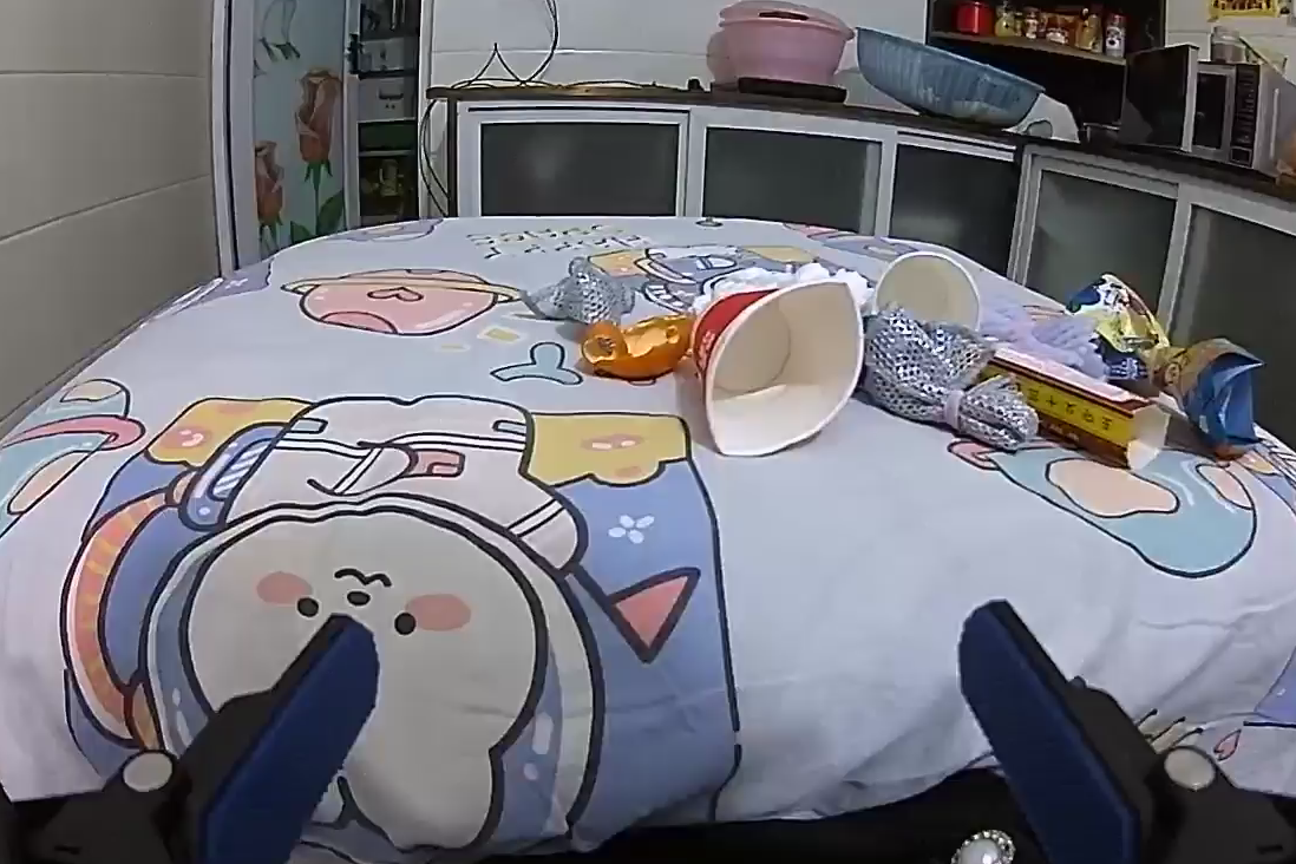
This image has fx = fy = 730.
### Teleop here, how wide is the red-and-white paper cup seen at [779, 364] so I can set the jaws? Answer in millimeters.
Roughly 68 millimeters.

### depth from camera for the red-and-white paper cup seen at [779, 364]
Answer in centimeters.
I'd estimate 32.5 centimeters.

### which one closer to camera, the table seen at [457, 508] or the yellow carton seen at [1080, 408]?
Going with the table.

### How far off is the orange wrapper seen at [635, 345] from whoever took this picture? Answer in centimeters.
The camera is 39.9 centimeters from the orange wrapper seen at [635, 345].

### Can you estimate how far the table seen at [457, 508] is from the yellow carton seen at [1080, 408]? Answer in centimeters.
~29.3 centimeters

